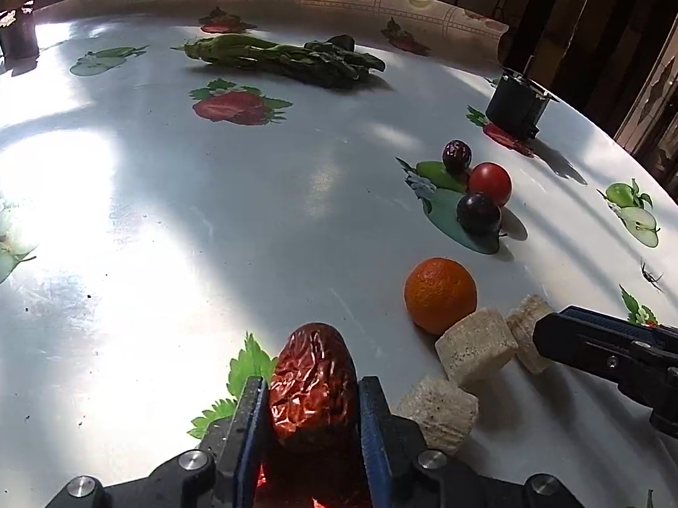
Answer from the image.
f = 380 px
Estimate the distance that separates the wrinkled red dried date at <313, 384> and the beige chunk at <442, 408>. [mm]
approximately 42 mm
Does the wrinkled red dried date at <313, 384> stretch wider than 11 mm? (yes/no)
yes
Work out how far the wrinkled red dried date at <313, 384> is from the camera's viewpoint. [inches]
approximately 4.3 in
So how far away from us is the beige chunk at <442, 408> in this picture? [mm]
approximately 110 mm
